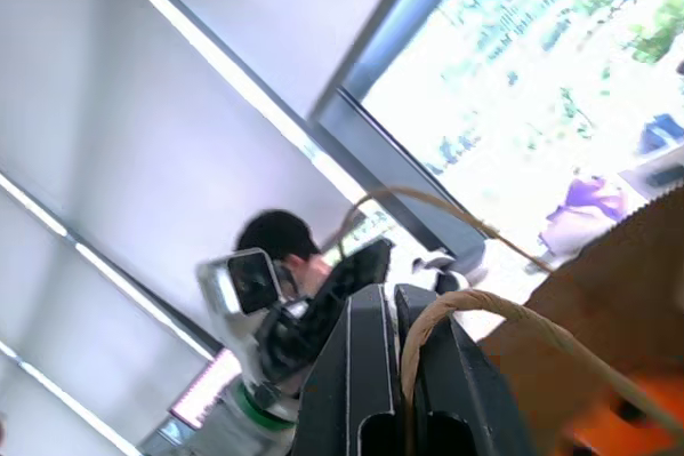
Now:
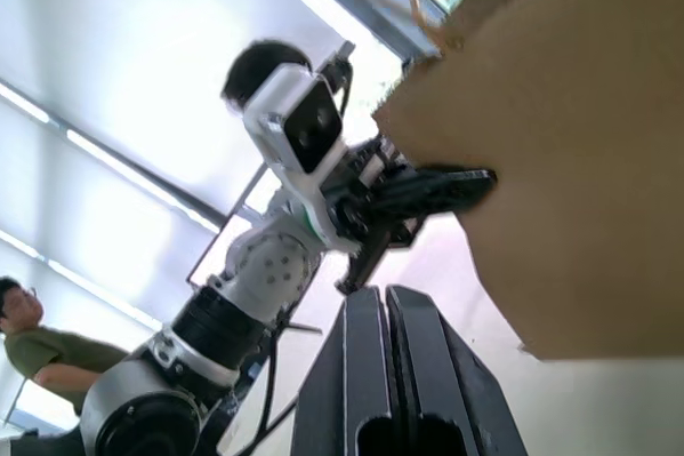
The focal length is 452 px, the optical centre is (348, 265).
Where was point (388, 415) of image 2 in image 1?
on the gripper
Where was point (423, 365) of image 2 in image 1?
on the gripper
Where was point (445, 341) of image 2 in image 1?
on the gripper
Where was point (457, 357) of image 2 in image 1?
on the gripper
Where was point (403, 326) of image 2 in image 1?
on the gripper
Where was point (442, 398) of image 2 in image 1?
on the gripper
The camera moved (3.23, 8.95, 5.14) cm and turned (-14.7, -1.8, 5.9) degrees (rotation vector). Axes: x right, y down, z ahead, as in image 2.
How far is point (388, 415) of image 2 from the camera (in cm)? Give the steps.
In image 1: it moves with the camera, so can't triangulate
Estimated depth ≈ 6.1 cm
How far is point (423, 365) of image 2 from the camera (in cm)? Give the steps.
In image 1: it moves with the camera, so can't triangulate
Estimated depth ≈ 6.8 cm
